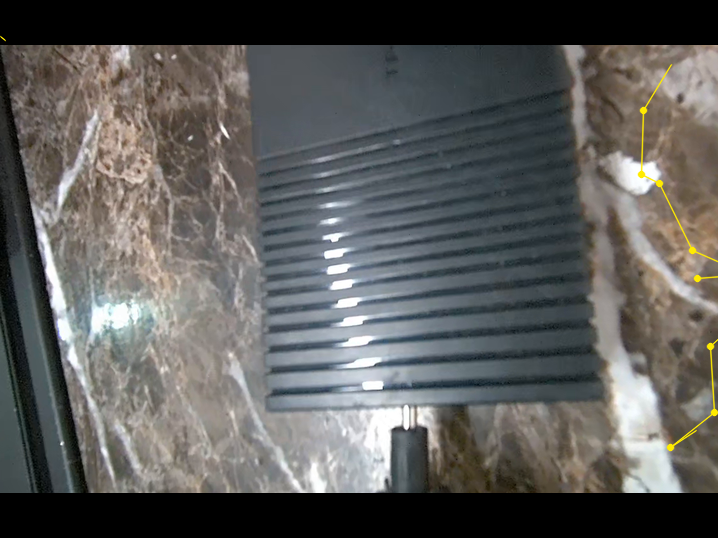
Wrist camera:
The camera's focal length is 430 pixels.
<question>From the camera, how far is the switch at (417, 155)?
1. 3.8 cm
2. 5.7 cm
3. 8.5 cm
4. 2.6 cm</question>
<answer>3.</answer>
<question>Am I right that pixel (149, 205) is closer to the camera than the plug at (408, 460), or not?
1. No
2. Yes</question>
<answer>1.</answer>
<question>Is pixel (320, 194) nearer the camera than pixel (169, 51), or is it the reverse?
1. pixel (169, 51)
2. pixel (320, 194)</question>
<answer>2.</answer>
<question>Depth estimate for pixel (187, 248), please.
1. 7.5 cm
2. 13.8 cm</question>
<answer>2.</answer>
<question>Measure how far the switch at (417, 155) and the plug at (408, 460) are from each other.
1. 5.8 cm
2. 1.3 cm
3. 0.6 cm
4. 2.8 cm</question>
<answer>1.</answer>
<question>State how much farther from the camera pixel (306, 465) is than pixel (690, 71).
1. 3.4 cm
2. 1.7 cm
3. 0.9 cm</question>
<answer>1.</answer>
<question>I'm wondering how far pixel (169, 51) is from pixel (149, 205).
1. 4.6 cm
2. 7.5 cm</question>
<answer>1.</answer>
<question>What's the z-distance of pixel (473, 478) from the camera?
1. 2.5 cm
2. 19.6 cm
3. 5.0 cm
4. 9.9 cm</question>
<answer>4.</answer>
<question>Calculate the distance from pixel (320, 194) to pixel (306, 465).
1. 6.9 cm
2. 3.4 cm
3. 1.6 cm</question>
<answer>1.</answer>
